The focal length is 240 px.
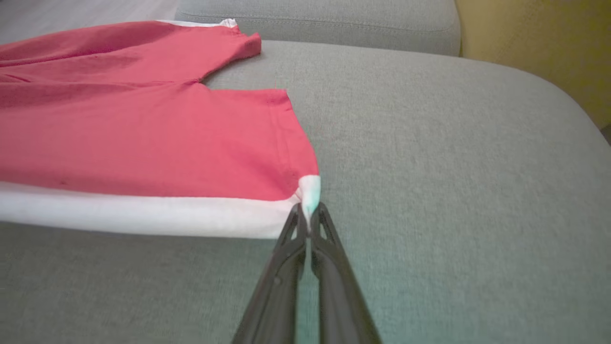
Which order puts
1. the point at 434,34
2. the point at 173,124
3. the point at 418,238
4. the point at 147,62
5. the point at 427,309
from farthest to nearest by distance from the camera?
1. the point at 434,34
2. the point at 147,62
3. the point at 173,124
4. the point at 418,238
5. the point at 427,309

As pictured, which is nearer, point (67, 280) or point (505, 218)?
point (67, 280)

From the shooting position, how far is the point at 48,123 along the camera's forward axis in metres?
0.19

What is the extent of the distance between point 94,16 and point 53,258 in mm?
1577

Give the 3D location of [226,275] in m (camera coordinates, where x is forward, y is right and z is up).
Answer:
(0.151, -0.051, -0.055)

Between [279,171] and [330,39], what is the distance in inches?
14.10

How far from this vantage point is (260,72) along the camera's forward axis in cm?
25.3

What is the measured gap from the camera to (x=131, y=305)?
143 mm

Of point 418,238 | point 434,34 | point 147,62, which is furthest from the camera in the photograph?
point 434,34

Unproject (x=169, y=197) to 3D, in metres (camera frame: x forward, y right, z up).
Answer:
(0.159, -0.093, -0.004)

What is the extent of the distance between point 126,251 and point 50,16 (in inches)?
71.67

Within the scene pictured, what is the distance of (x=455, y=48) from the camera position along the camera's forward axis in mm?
413

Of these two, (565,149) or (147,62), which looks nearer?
(565,149)

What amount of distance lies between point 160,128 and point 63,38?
0.651 ft

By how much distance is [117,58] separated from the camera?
0.799 ft

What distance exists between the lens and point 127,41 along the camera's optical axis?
270mm

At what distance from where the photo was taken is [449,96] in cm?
24.3

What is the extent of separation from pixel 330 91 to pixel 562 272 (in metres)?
0.24

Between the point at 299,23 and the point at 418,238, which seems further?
the point at 299,23

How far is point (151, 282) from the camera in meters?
0.15

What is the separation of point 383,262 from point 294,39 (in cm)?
41.6

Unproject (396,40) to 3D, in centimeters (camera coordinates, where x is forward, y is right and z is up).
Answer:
(39.6, 15.5, 25.8)

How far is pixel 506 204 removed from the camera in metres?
0.18
